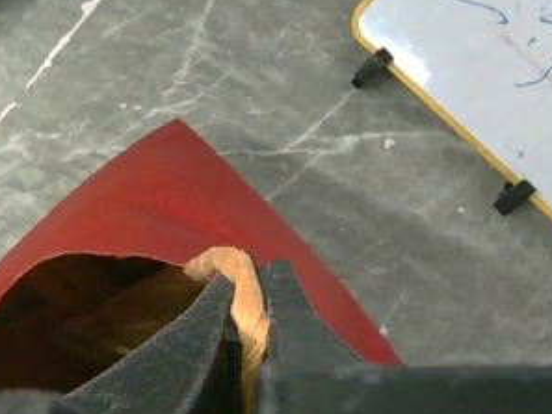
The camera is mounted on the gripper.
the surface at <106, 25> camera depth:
578mm.
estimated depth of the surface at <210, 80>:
575mm.
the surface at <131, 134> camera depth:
556mm.
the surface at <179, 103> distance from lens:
567mm.
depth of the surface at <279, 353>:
92mm.
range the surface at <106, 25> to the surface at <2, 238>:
186mm.
